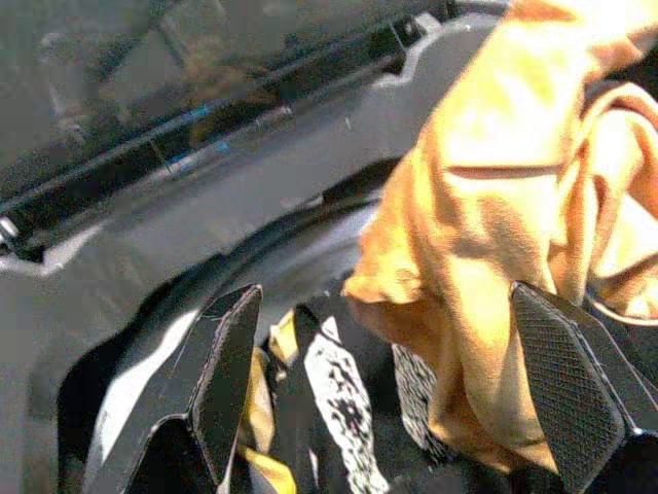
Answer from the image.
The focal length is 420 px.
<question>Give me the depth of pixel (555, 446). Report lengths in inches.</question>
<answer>3.3 inches</answer>
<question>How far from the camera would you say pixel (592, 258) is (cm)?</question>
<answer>12.0 centimetres</answer>
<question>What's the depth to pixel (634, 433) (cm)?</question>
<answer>6.4 centimetres</answer>
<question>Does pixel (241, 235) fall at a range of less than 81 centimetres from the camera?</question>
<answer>yep</answer>
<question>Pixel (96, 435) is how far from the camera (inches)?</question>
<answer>11.3 inches</answer>
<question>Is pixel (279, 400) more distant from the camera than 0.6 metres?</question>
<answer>nope</answer>
